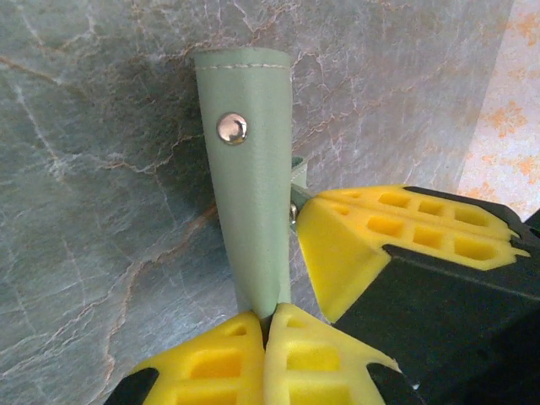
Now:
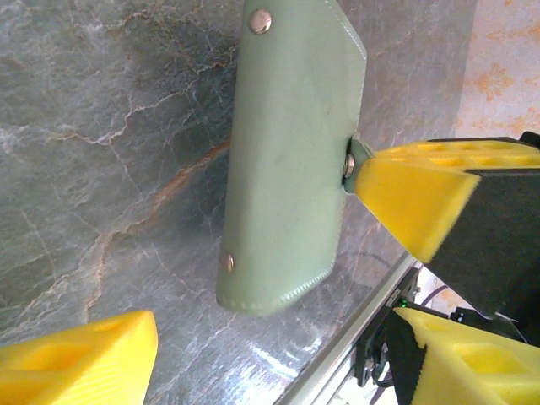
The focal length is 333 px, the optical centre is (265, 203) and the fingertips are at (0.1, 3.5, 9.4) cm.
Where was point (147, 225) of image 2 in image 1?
[177, 254]
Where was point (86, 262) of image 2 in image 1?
[115, 290]
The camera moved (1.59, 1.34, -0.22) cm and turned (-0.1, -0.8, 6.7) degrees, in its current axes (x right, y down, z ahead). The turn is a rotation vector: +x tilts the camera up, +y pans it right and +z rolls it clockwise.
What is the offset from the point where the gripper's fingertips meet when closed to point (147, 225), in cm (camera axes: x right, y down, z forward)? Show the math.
Same point in image 1: (177, 254)
Lens distortion: small
Without the rotation = (177, 254) rotated by (0.1, 0.8, -6.7) degrees = (188, 263)
Disparity in x = 188 − 147 = 41 px
Pixels from centre = 188 − 265 = -77 px
Depth = (focal length × move right − pixels from centre × move ahead) / disparity = (333 × 1.59 − (-77) × (-0.22)) / 41 = (529.47 − 16.94) / 41 = 512.53 / 41 = 12.5 cm
Right of the camera = (x − centre x) × depth / focal length = (147 − 265) × 12.5 / 333 = -4.4 cm
Down from the camera = (y − centre y) × depth / focal length = (225 − 203) × 12.5 / 333 = 0.8 cm
Offset = (right, down, depth) − fingertips = (-4.4, 0.8, 12.5) − (0.1, 3.5, 9.4) = (-4.5, -2.7, 3.1) cm
Between the fingers? no
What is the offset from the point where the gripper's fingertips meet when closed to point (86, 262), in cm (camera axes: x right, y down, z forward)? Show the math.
Same point in image 1: (115, 290)
Lens distortion: small
Without the rotation = (115, 290) rotated by (0.1, 0.8, -6.7) degrees = (132, 305)
Disparity in x = 132 − 86 = 46 px
Pixels from centre = 132 − 265 = -133 px
Depth = (focal length × move right − pixels from centre × move ahead) / disparity = (333 × 1.59 − (-133) × (-0.22)) / 46 = (529.47 − 29.26) / 46 = 500.21 / 46 = 10.9 cm
Right of the camera = (x − centre x) × depth / focal length = (86 − 265) × 10.9 / 333 = -5.9 cm
Down from the camera = (y − centre y) × depth / focal length = (262 − 203) × 10.9 / 333 = 1.9 cm
Offset = (right, down, depth) − fingertips = (-5.9, 1.9, 10.9) − (0.1, 3.5, 9.4) = (-6.0, -1.6, 1.5) cm
Between the fingers? no
